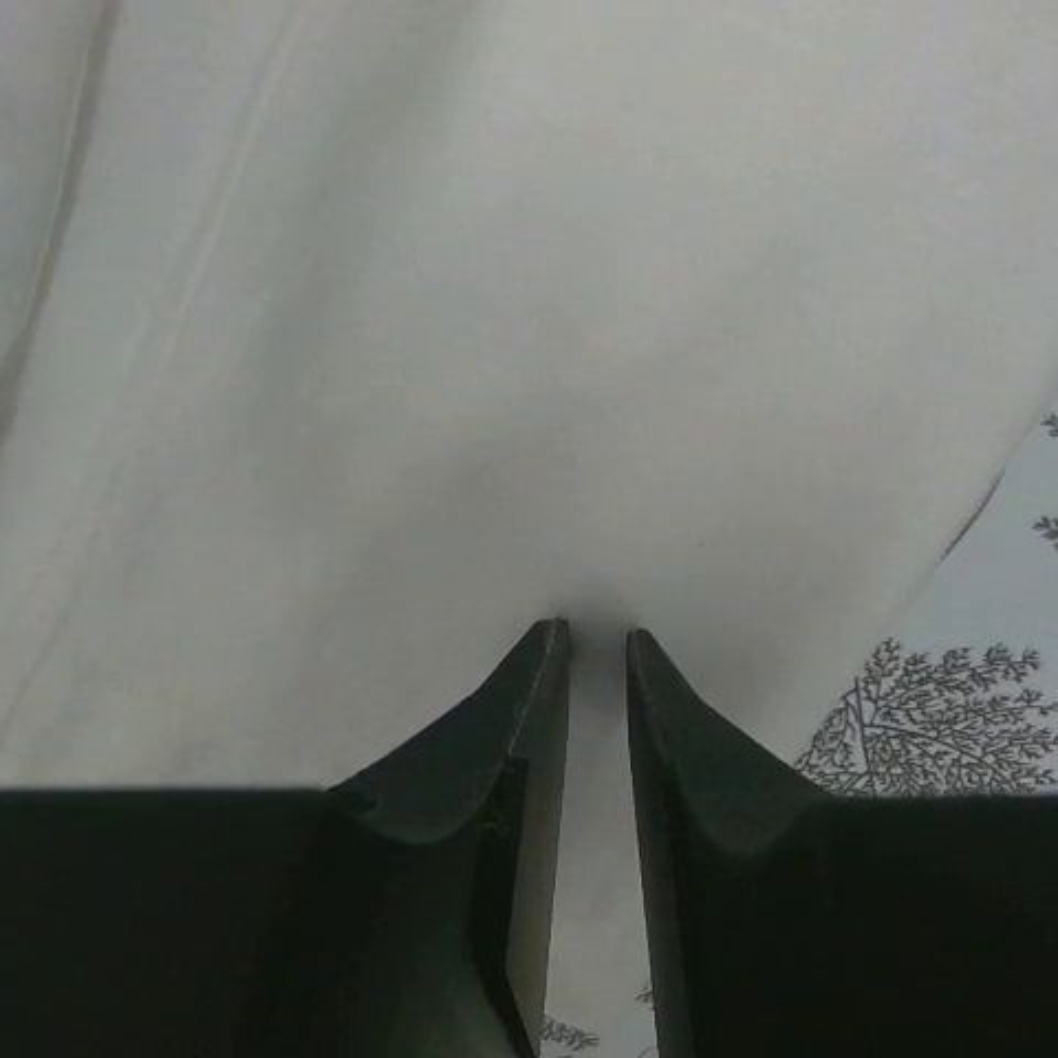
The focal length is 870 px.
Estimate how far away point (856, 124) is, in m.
0.119
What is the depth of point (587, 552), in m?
0.146
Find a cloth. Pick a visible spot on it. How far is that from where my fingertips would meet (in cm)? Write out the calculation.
Where the fingertips would meet: at (591, 641), depth ≈ 14.9 cm
Cloth: at (463, 320), depth ≈ 12.9 cm
Ahead = object depth − fingertip depth = 12.9 − 14.9 = -2.0 cm
Right of the fingertips ≈ -1.9 cm
Down from the fingertips ≈ -5.0 cm
Distance = √(ahead² + right² + down²) = √((-2.0)² + (-1.9)² + (-5.0)²) = 5.7 cm
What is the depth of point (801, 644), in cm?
15.3
